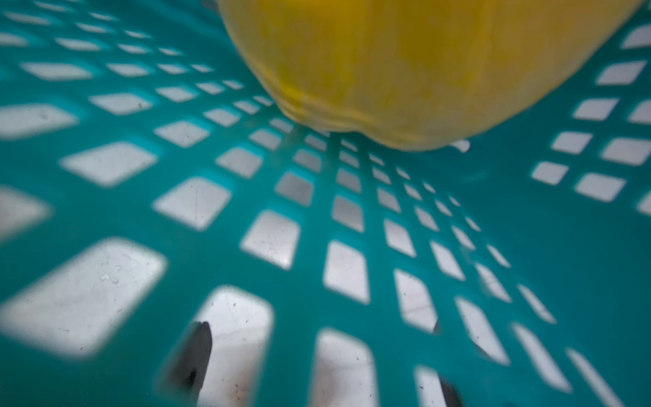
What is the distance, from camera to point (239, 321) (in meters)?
0.135

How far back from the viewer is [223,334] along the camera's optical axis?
0.136 m

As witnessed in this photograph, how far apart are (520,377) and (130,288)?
0.552 ft

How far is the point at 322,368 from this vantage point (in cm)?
15.0

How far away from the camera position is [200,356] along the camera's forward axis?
3.49 inches

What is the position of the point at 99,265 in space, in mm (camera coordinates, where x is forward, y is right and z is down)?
(118, -116, 30)

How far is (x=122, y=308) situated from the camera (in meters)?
0.125

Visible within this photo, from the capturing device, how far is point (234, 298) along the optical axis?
13.1cm

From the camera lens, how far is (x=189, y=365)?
8.1cm

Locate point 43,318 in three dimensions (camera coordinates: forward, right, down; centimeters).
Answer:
(12.3, -15.1, 5.7)

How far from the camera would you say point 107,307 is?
125 mm

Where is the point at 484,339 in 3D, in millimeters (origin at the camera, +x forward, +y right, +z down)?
(140, 94, 75)

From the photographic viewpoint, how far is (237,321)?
135mm
